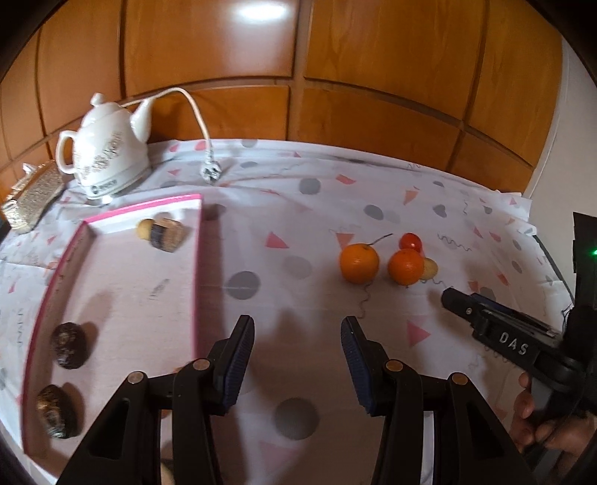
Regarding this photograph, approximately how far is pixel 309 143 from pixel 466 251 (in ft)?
1.101

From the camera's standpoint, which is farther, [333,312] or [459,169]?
[459,169]

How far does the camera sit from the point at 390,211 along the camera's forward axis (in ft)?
1.041

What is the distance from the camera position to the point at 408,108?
0.349 m

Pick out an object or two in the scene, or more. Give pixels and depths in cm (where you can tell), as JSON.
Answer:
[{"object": "white kettle", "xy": [102, 153]}, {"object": "small yellow fruit", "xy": [143, 228], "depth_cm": 20.4}, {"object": "pink-rimmed tray", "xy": [196, 269]}, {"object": "woven box", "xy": [31, 194]}]

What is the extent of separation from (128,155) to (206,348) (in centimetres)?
33.8

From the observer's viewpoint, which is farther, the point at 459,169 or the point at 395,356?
the point at 459,169

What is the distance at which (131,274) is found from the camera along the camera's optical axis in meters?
0.188

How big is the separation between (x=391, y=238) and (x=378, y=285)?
88 millimetres

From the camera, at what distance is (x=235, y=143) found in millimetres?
374

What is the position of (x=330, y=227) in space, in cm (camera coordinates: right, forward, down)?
(4.1, 27.4, -3.9)

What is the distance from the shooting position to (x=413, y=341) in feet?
0.576

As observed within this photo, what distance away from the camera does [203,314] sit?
172mm

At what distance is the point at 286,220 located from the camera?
268 millimetres

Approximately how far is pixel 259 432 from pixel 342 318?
0.113m

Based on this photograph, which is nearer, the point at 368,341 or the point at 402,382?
the point at 402,382

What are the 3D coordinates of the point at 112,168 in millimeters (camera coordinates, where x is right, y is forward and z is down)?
(-295, 259, -147)

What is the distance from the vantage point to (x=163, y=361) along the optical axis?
138 mm
